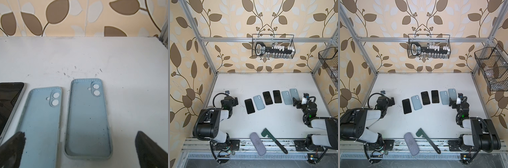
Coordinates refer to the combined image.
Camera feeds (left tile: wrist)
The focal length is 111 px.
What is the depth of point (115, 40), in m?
0.420
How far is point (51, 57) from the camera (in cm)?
35.6
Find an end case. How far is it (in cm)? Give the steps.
Pixel: (88, 119)
Opposite edges: (88, 78), (88, 159)
Span in pixels = 159 - 78 = 81 px
True span ≈ 15.3 cm
Depth = focal length × true span / span in pixels = 111 × 15.3 / 81 = 21.0 cm
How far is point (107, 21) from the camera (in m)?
0.445
